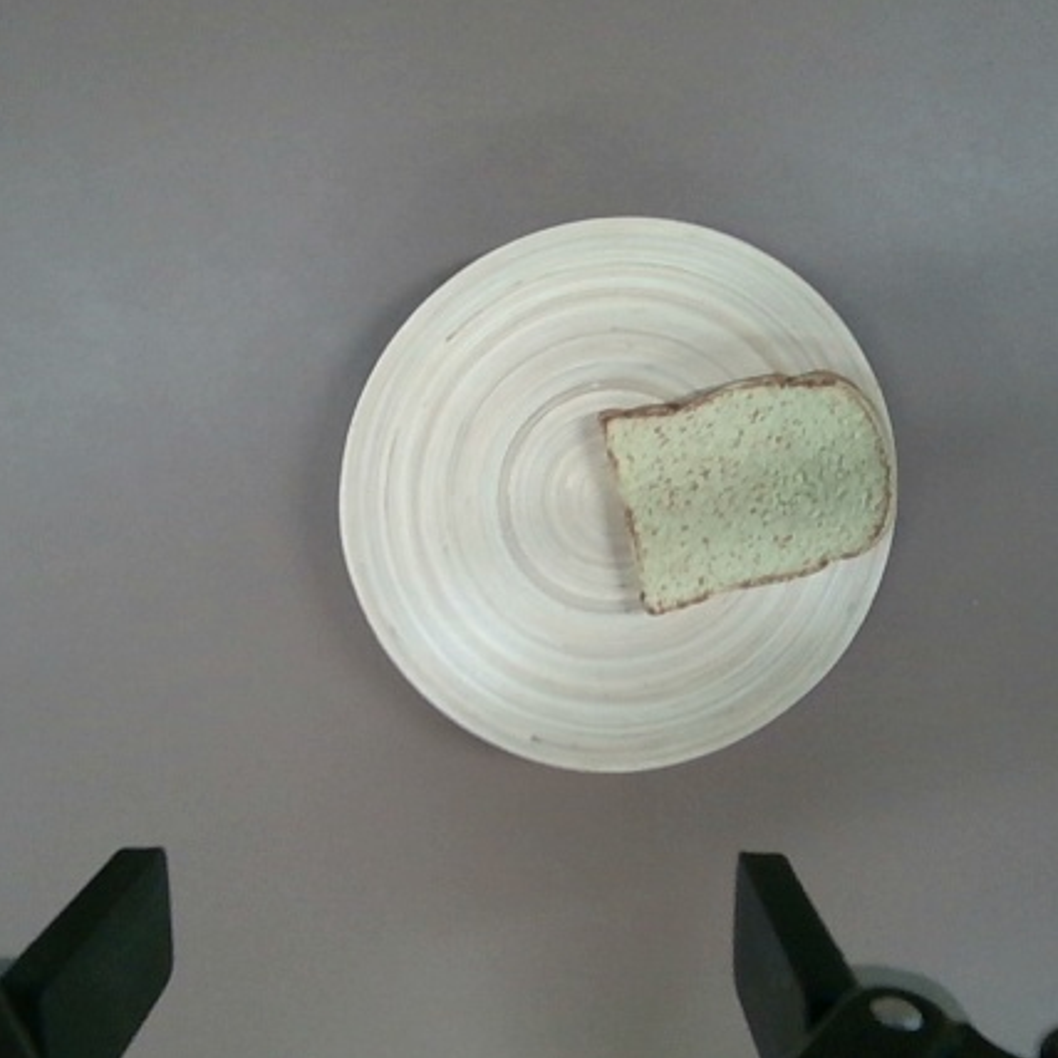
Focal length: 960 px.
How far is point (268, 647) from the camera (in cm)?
57.1
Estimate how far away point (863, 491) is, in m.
0.510
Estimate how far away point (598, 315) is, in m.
0.514
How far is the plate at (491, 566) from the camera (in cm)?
53.6
